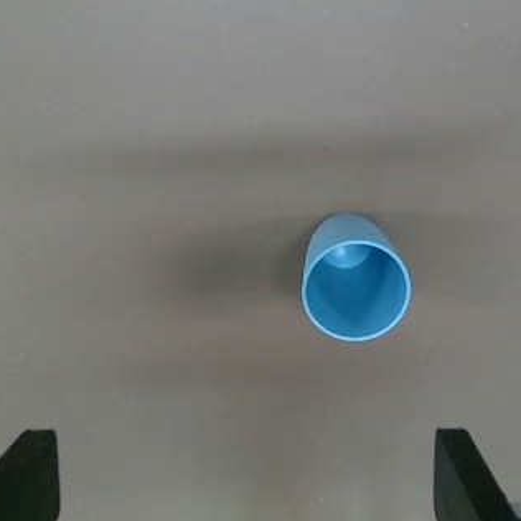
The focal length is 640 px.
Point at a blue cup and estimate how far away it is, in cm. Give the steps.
Location: (355, 277)
Opposite edges: (356, 215), (356, 340)
Span in pixels = 340 - 215 = 125 px
Real span: about 10.2 cm
Depth = focal length * real span / span in pixels = 640 * 10.2 / 125 = 52.2 cm
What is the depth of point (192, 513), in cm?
63.9
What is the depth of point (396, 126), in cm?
52.8
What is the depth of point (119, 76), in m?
0.52
